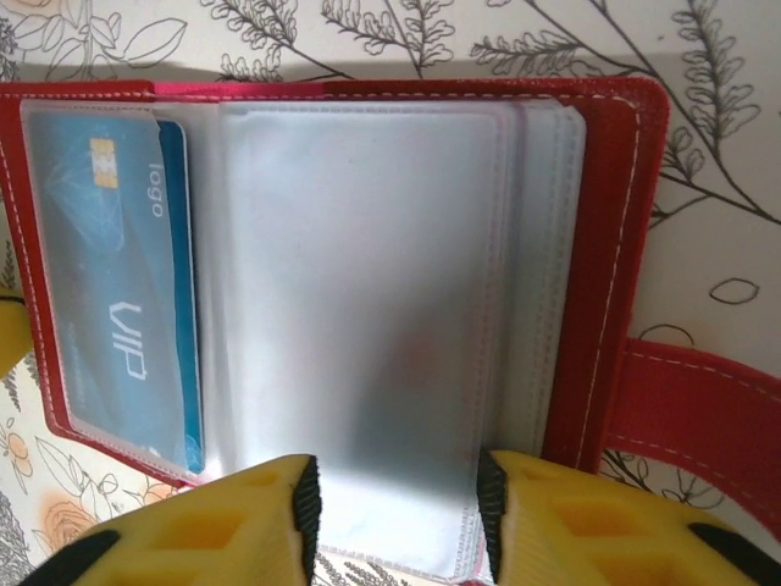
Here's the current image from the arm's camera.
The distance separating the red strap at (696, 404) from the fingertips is 5.4 cm.
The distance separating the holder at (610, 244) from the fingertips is 5.7 cm.
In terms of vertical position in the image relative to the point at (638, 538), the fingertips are further up.
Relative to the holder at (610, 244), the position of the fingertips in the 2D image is lower.
